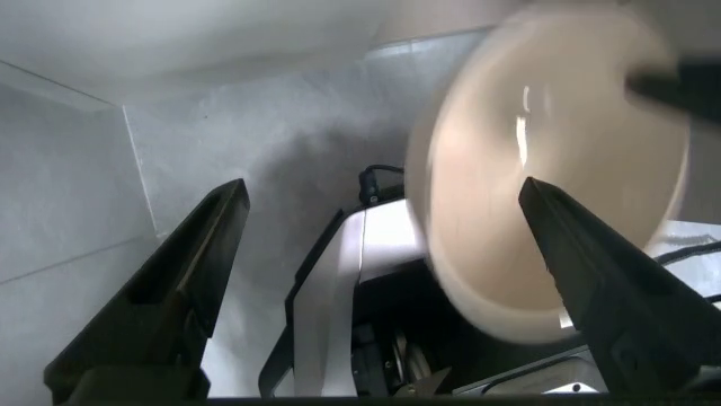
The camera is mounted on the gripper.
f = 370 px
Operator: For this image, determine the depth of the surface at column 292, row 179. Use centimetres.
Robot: 70.2 cm
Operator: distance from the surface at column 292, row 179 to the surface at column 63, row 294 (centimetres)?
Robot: 38.7 cm
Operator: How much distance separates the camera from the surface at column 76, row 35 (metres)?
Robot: 0.312 m
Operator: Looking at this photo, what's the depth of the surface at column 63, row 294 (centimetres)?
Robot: 41.8 cm
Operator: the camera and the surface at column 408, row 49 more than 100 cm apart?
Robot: no
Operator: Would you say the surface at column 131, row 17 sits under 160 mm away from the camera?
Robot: no
